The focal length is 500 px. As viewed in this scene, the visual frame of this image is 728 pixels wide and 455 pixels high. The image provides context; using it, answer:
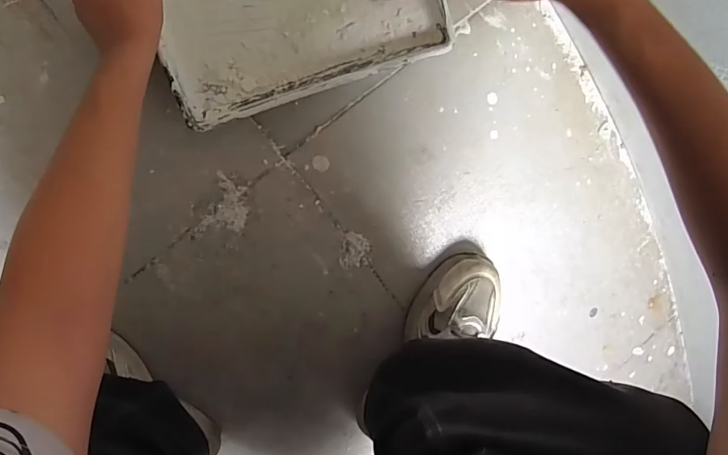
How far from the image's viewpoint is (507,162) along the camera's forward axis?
576mm

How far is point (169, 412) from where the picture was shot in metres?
0.520

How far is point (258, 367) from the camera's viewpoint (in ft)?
2.029

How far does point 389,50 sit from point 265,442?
1.803ft

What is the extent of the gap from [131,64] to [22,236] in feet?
0.554

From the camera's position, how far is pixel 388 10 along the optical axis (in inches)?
18.38

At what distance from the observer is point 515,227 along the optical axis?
60.7 centimetres

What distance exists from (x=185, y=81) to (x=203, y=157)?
86mm

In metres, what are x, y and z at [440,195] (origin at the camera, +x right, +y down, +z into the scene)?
(0.089, -0.036, 0.573)

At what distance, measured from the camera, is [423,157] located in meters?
0.551

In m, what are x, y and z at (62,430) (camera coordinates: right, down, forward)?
(-0.150, 0.109, 0.208)

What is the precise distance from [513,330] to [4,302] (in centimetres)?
61.0

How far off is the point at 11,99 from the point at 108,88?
8.76 inches

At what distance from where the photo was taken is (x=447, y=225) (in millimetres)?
587

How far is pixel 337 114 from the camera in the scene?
51.5 cm

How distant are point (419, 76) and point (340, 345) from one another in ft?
1.111

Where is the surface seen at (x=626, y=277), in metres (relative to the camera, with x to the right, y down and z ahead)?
(0.408, 0.075, 0.683)

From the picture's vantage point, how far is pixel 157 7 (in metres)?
0.372
